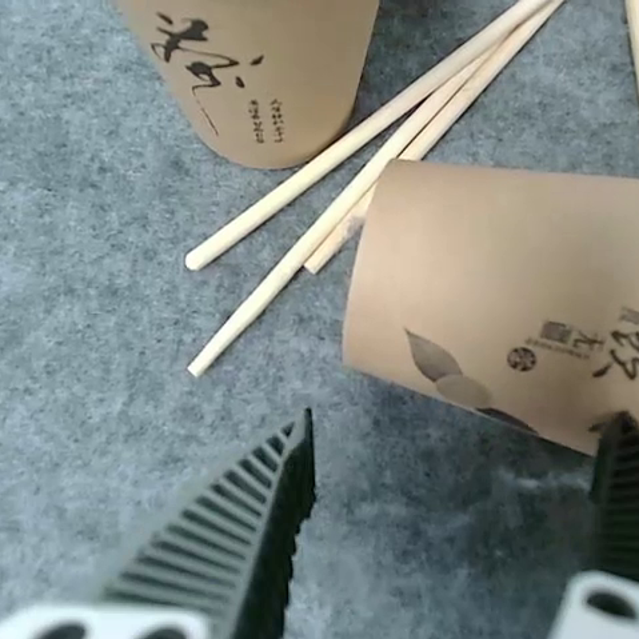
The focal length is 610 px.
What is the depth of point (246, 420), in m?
0.158
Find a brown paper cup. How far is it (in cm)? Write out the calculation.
Location: (548, 303)
Edge pixels: (570, 445), (585, 176)
Size in the image = √((585 − 570)² + (445 − 176)²) = 269 px
Physical size ≈ 5.1 cm
Depth = focal length × physical size ÷ size in the image = 610 × 5.1 ÷ 269 = 11.6 cm
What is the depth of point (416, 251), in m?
0.118
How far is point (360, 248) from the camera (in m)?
0.121
